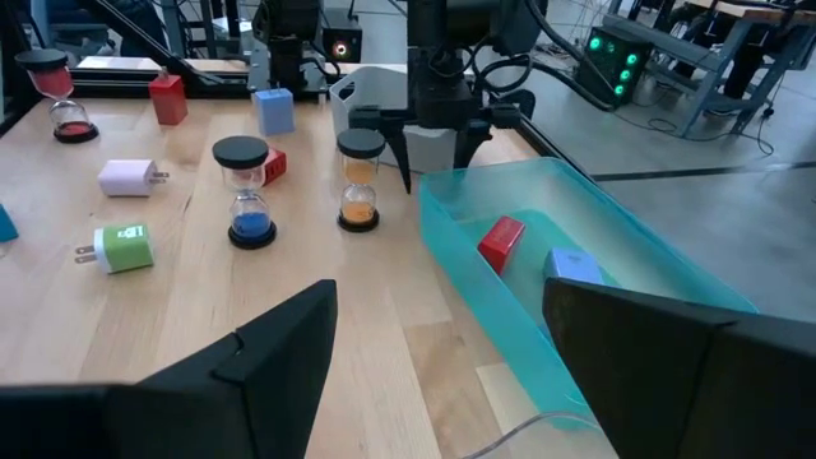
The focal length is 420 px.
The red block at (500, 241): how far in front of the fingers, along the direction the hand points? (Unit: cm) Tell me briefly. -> The red block at (500, 241): 25.5 cm.
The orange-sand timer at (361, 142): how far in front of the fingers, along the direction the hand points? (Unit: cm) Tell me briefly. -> The orange-sand timer at (361, 142): 30.1 cm.
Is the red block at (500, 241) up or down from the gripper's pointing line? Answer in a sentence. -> Move down.
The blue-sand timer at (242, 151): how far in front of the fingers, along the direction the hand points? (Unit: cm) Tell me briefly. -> The blue-sand timer at (242, 151): 25.9 cm.
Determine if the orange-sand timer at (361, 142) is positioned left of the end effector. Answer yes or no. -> yes
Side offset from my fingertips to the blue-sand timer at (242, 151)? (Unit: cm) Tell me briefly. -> Just about 15.1 cm left.
